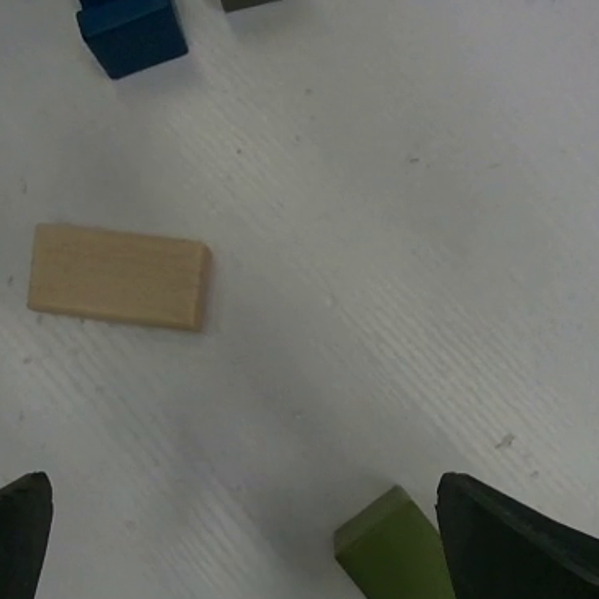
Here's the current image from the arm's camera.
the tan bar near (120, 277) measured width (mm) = 30
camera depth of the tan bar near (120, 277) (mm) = 213
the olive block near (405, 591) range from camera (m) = 0.191
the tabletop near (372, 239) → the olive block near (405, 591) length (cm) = 11.4
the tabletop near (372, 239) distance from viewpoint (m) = 0.217
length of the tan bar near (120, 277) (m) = 0.060
